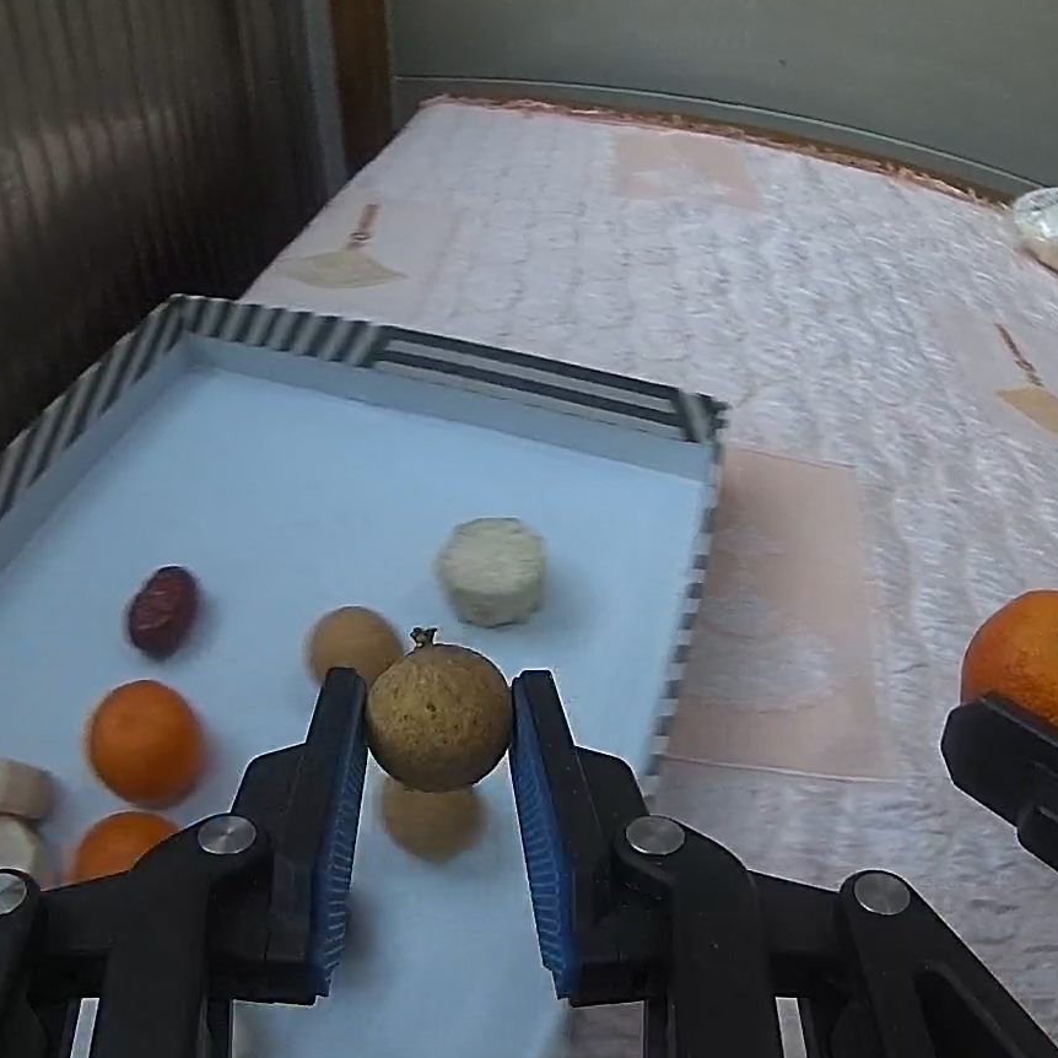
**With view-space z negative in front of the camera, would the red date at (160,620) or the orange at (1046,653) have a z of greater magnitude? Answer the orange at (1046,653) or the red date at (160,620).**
The red date.

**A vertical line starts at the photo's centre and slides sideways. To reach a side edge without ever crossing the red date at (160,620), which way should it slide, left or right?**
Right.

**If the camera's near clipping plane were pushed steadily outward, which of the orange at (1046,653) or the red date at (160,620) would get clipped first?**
The orange.

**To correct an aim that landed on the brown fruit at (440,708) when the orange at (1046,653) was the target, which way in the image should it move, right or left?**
Right.

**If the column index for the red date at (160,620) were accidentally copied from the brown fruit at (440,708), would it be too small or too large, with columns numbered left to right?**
Too large.

